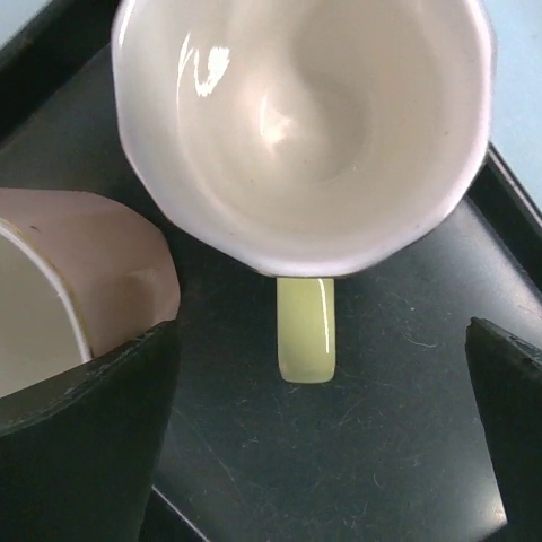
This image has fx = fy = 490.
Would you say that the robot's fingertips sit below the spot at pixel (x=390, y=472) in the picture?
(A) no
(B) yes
(A) no
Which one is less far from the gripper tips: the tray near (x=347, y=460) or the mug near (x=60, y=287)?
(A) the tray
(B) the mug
(B) the mug
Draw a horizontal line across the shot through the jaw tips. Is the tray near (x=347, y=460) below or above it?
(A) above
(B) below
(B) below
